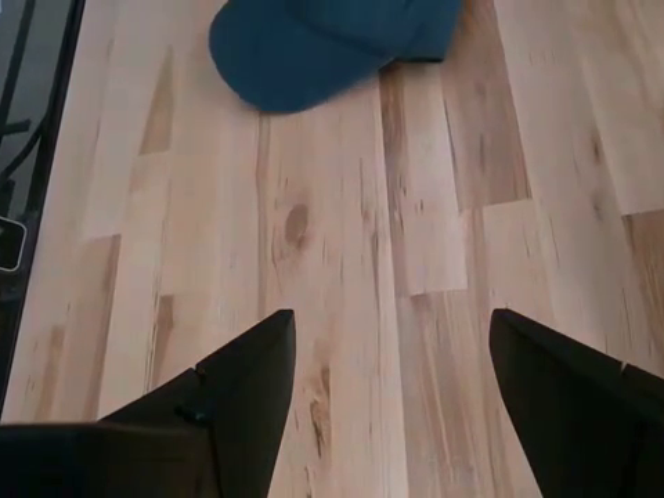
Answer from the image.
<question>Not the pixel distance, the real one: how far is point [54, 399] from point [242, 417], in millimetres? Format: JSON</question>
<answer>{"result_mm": 347}</answer>
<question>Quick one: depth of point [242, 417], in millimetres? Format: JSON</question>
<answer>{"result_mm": 69}</answer>
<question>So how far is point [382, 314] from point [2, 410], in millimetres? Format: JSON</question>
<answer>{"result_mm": 312}</answer>
